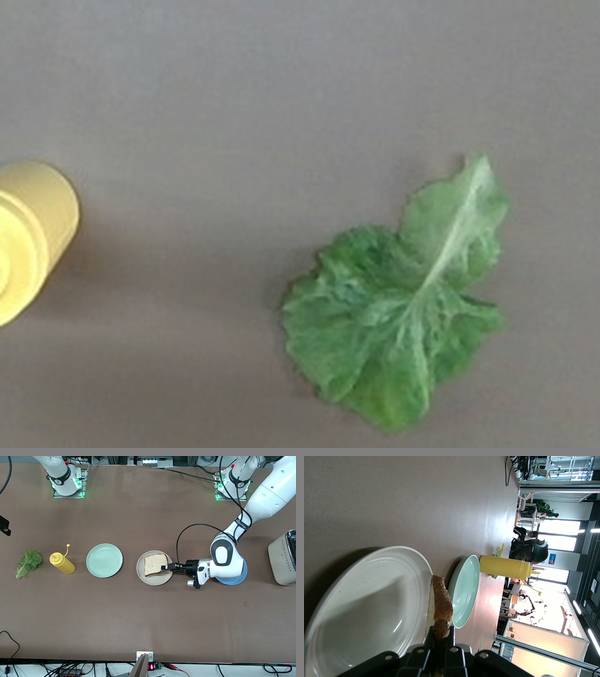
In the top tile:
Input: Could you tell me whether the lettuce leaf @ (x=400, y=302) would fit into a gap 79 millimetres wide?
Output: no
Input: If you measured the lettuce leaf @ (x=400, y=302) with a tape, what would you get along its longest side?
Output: ~167 millimetres
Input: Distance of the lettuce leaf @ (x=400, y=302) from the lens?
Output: ~561 millimetres
